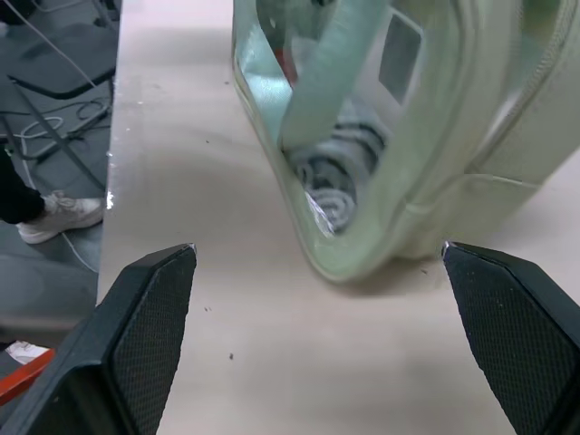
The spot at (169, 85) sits 339 mm from the camera.
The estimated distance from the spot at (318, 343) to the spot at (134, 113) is 248 mm.
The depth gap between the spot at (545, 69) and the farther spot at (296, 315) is 83 mm.
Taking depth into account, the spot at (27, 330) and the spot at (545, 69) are 453 mm apart.
